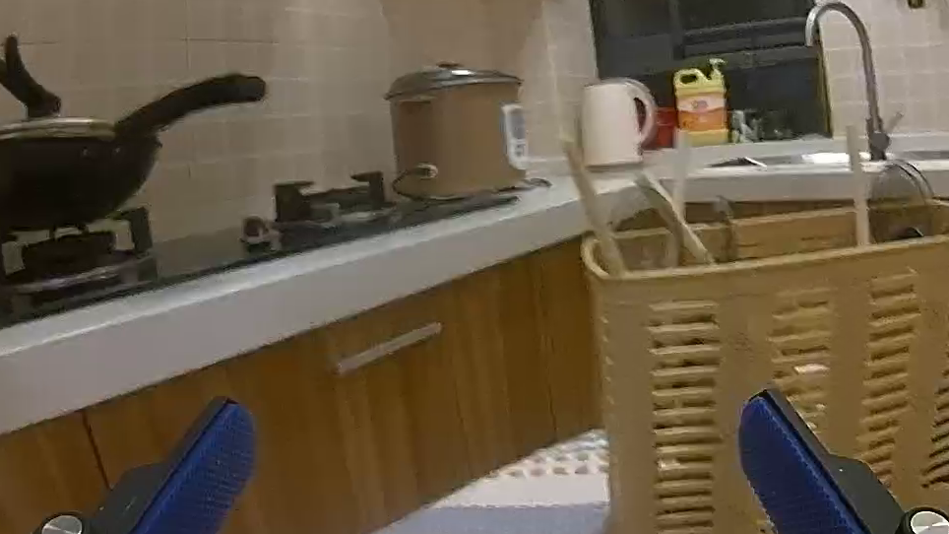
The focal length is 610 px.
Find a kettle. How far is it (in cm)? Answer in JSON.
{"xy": [613, 123], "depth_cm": 156.2}
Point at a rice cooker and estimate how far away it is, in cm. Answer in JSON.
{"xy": [456, 133], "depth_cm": 111.4}
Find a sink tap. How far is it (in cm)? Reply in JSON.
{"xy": [872, 73], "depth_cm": 122.1}
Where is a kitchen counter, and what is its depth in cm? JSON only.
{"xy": [185, 310], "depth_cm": 40.0}
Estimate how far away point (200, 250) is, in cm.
64.2
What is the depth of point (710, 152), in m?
1.63
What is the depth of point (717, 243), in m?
0.27
